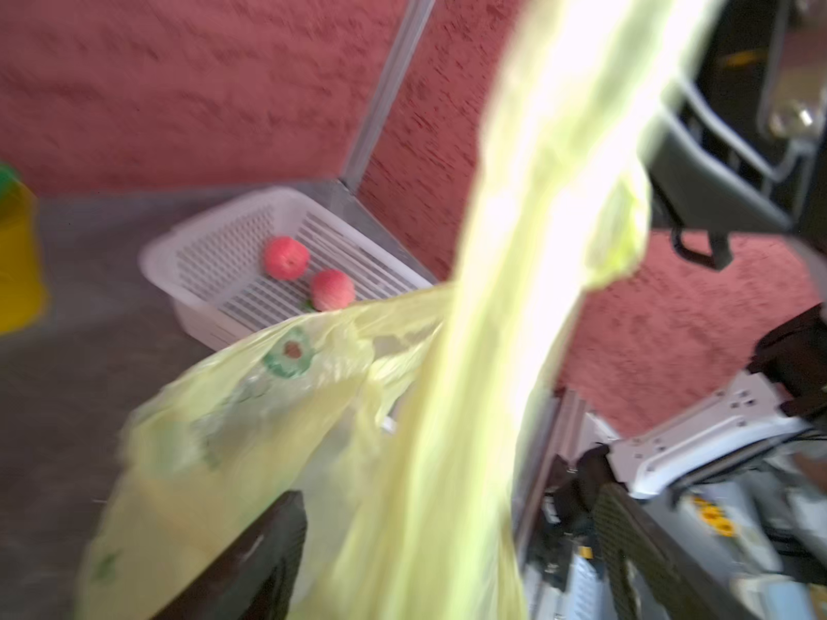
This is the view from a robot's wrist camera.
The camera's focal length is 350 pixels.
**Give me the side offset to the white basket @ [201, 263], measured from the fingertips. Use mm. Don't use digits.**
Left two hundred ninety-four millimetres.

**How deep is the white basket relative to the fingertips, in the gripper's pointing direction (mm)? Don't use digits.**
Three hundred twenty-seven millimetres.

